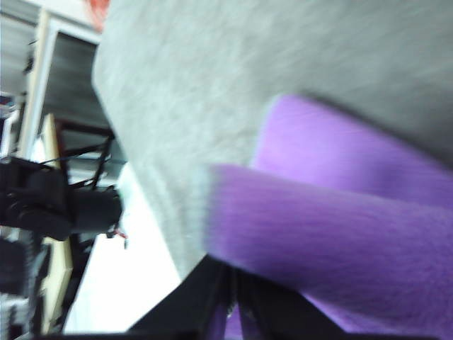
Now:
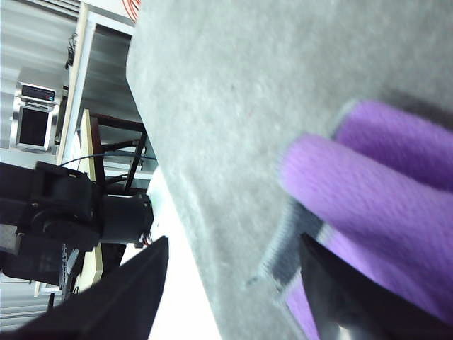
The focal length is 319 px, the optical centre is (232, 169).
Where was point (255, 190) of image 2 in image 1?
hidden
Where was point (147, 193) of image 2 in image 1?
[116, 188]
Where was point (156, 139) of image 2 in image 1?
[124, 137]
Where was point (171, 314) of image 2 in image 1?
[142, 290]
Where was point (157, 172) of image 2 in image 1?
[126, 167]
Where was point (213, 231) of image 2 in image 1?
[179, 210]
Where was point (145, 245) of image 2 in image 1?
[116, 234]
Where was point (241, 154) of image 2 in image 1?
[202, 143]
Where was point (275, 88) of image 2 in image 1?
[228, 88]
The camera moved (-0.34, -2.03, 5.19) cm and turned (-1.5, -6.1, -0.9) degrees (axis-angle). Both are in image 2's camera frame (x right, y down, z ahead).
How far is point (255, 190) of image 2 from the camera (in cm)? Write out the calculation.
Same point in image 1: hidden, so can't triangulate
Depth by eye ≈ 22.7 cm
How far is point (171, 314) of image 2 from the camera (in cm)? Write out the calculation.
Same point in image 1: (142, 290)
Lens distortion: small
Corrected for the turn = (142, 290) rotated by (1.5, 6.1, 0.9) degrees = (177, 277)
Shift in y = 277 - 314 = -37 px
Pixels from centre = 277 - 169 = 108 px
Depth = (focal length · move down - pixels from centre · move ahead) / shift = (319 · (-2.03) - 108 · 5.19) / (-37) = (-647.57 - 560.52) / (-37) = -1208.09 / (-37) = 32.7 cm
